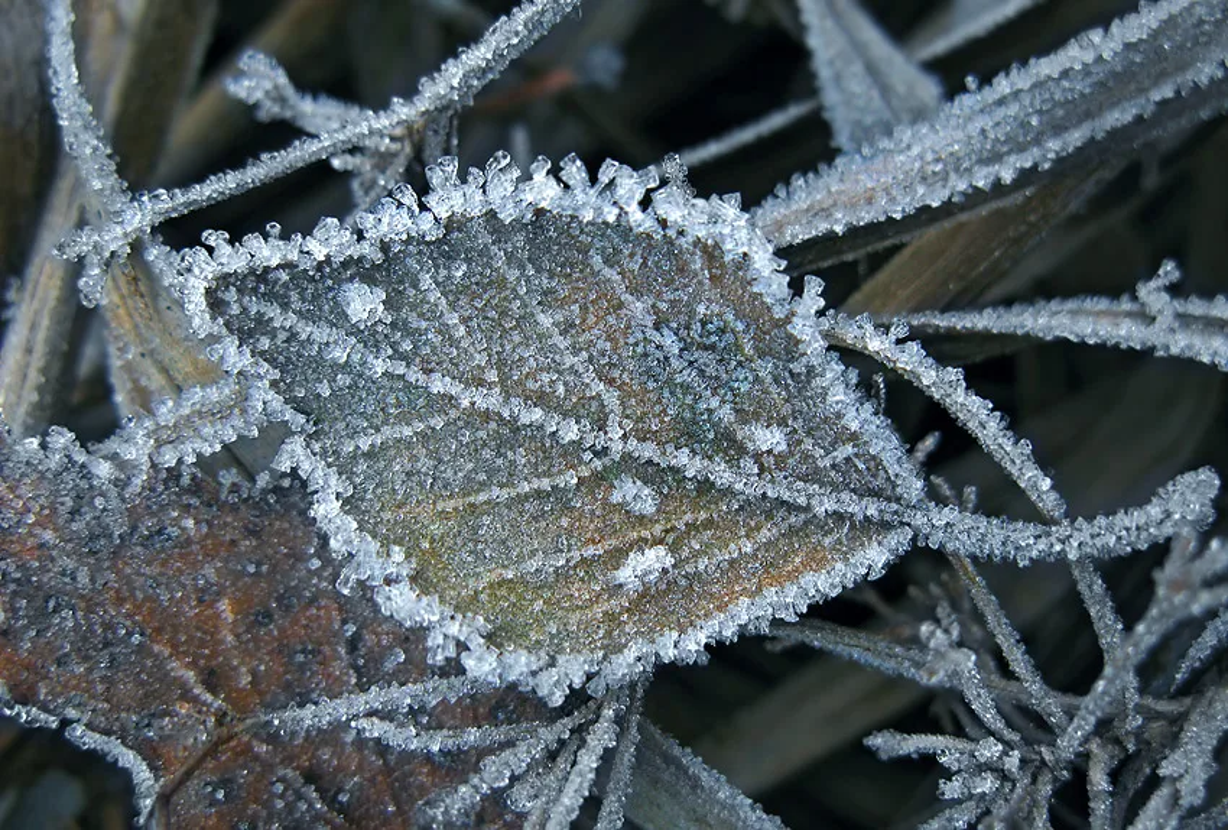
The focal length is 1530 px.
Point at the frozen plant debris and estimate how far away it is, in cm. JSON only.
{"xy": [597, 421], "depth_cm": 8.9}
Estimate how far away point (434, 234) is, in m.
0.088
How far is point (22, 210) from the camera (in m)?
0.107
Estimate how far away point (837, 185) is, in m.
0.096
